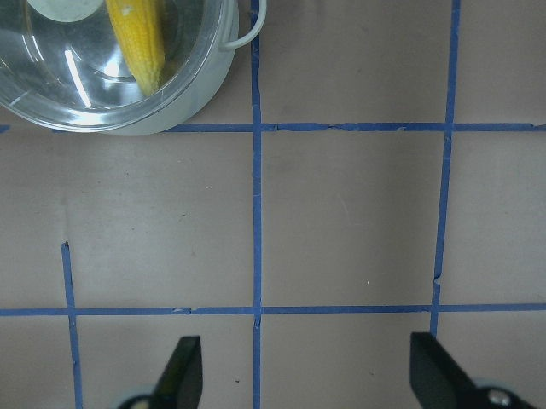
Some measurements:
Fingertips to the lid at (61, 66): how far? I need it in inches. 15.8
sideways + vertical offset from gripper axis to the corn at (135, 19)
I need it in inches. 5.7 left, then 8.2 up
how far in front of the tool tip is the corn at (135, 19), along the approach
I need it in inches. 9.5
